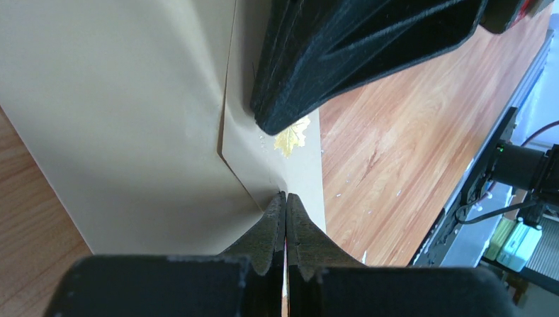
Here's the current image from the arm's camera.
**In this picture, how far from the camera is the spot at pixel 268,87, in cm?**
10.3 centimeters

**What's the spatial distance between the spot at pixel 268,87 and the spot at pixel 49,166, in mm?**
67 millimeters

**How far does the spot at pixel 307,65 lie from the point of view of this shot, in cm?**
9.3 centimeters

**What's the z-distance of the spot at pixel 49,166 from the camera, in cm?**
8.4 centimeters

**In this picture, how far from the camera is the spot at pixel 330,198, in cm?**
18.8 centimeters

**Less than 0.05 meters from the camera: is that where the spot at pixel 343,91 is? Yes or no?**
No

